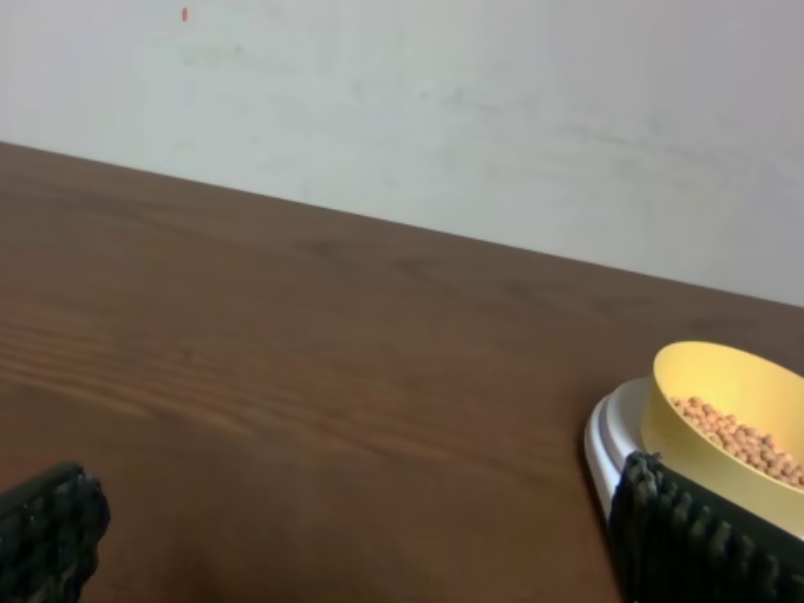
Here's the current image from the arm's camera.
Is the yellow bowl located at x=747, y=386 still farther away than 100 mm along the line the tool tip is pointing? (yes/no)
yes
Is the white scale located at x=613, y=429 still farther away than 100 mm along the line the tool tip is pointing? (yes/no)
yes
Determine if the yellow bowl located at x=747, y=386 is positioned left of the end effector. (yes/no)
no
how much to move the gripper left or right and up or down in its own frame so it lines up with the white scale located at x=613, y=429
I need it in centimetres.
right by 15.0, down by 13.9
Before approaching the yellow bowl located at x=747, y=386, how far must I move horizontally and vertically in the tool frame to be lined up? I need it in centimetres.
right by 24.1, down by 12.3
